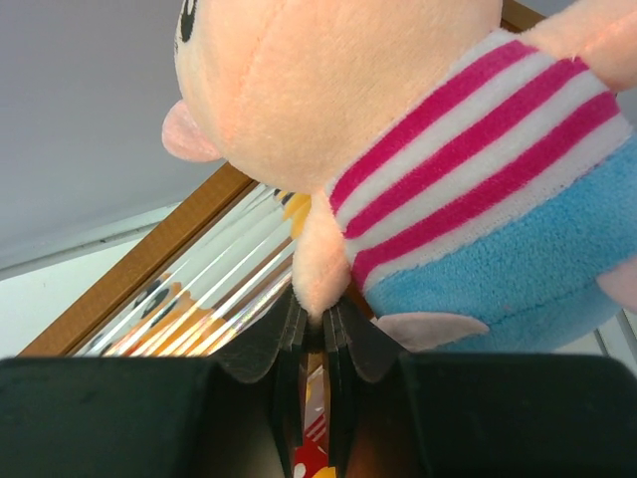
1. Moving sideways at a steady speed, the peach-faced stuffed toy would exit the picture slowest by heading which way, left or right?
left
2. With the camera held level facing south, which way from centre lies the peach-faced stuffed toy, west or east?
west
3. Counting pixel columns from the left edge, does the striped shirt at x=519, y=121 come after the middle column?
yes
